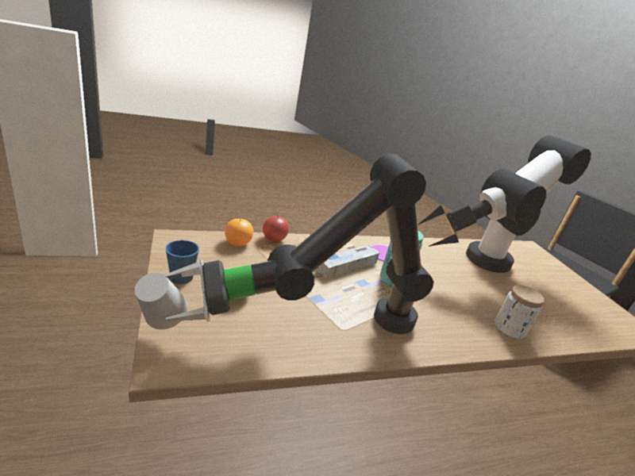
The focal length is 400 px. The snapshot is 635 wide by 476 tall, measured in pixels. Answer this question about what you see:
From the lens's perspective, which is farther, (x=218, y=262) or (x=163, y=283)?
(x=218, y=262)

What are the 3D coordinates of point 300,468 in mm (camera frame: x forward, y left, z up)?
(1487, 63, -848)

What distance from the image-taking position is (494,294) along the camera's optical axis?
1.129 m

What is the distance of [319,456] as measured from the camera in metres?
1.540

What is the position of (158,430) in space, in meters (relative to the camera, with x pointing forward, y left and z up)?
(1.513, 0.595, -0.720)

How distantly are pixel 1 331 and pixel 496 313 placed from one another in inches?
78.53

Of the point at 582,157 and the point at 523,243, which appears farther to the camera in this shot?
the point at 523,243

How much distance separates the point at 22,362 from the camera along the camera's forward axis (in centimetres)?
165.5

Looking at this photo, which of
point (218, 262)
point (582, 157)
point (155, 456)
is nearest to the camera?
point (218, 262)

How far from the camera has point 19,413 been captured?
1.471 metres

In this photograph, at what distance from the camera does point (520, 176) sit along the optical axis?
1.066 meters

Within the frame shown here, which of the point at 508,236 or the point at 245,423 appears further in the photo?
the point at 245,423

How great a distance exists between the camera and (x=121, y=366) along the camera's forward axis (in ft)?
5.662

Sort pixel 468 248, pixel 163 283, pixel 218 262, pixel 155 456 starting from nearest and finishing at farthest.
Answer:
pixel 163 283 < pixel 218 262 < pixel 468 248 < pixel 155 456

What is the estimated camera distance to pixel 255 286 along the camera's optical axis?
2.394 feet

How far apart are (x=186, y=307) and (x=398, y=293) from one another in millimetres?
438

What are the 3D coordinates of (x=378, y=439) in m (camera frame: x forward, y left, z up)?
(1.649, -0.247, -0.823)

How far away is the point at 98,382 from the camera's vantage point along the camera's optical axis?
5.380 ft

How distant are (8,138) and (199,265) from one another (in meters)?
1.791

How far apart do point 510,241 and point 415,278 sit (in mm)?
555

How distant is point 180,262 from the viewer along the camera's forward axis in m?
0.879

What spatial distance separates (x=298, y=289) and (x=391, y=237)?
0.215 metres

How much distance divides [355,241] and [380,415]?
3.032 ft
